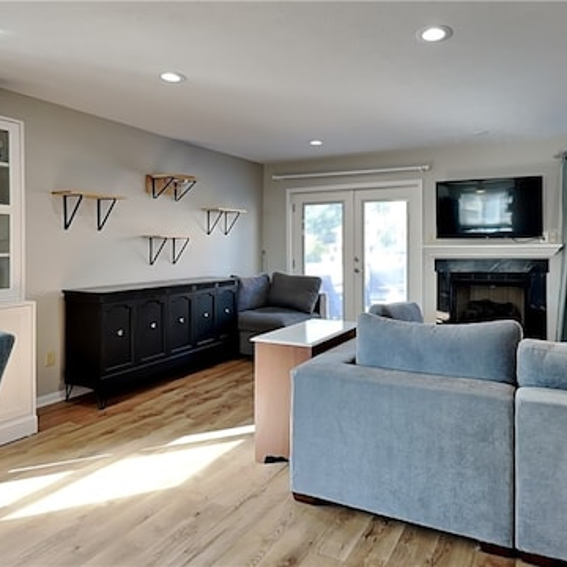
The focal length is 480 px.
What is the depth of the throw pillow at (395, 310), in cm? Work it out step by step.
Edge pixels: (367, 309), (423, 315)
Actual span ≈ 31.8 cm
Apparent span = √((423 − 367)² + (315 − 309)²) = 56 px
Distance from the camera = focal length × actual span / apparent span = 480 × 31.8 / 56 = 272.6 cm
